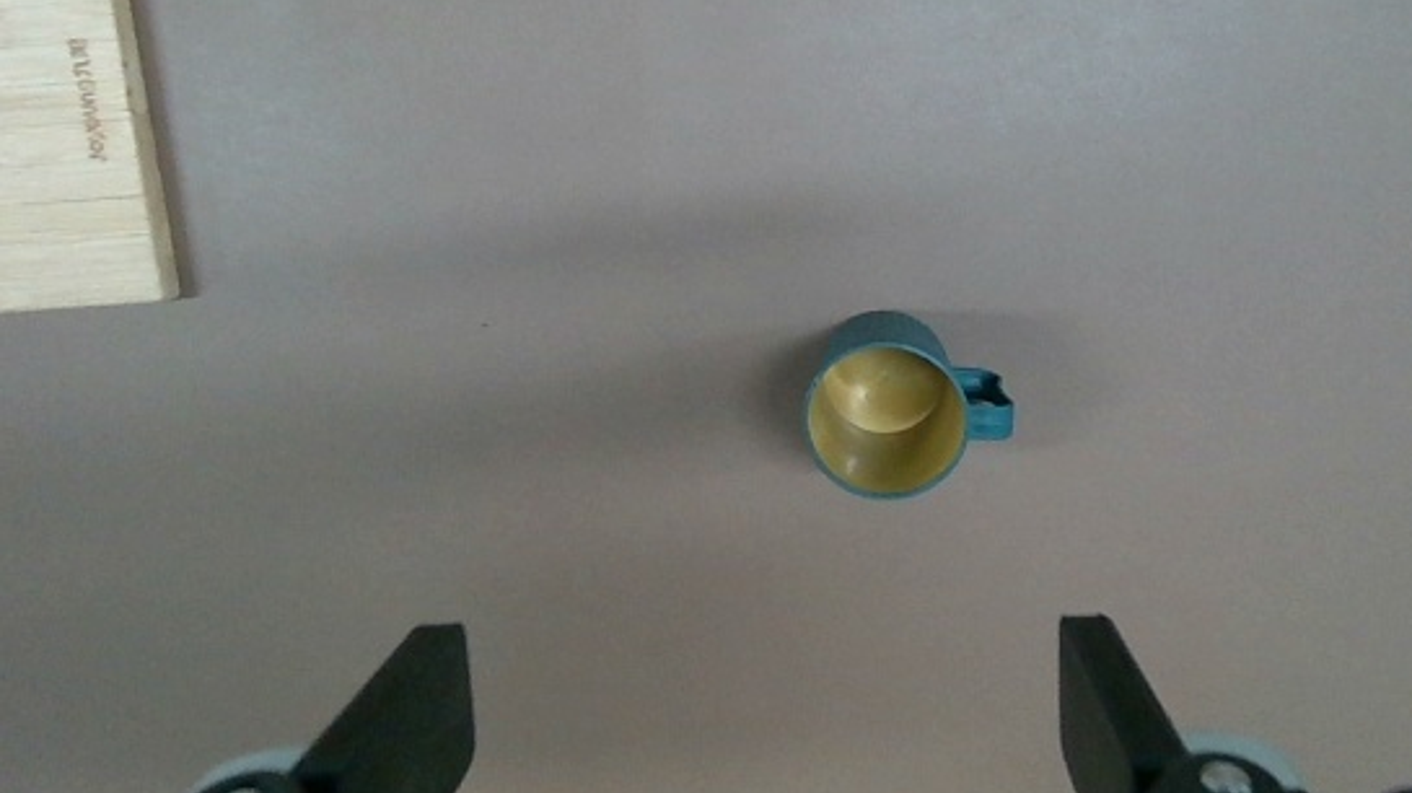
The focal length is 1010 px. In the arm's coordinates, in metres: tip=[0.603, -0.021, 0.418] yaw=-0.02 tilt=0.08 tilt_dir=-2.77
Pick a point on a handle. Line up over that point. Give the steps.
Handle: at (985, 405)
Where the gripper would land: (861, 265)
Offset right in the image ≈ 0.068 m
Offset up in the image ≈ -0.070 m
Image right, in the arm's axes = (cos(yaw), sin(yaw)) = (cos(-0.02), sin(-0.02)) = (1.000, -0.020)
Image up, in the arm's axes = (-sin(yaw), cos(yaw)) = (0.020, 1.000)
Move = offset right · image right + offset up · image up = 0.068 · (1.000, -0.020) + (-0.070) · (0.020, 1.000) = (0.067, -0.071) m
New position = tip + move = (0.603, -0.021) + (0.067, -0.071) = (0.670, -0.092) m
Length of the move = √(0.067² + (-0.071)²) = 0.098 m
Lined up already (within 0.02 m)? 0.098 ≥ 0.02, so no
